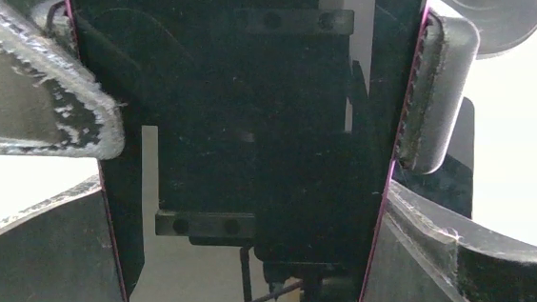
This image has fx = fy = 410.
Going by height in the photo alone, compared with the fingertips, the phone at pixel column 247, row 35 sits higher.
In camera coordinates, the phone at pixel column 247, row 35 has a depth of 0.08 m.
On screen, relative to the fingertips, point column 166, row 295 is lower.
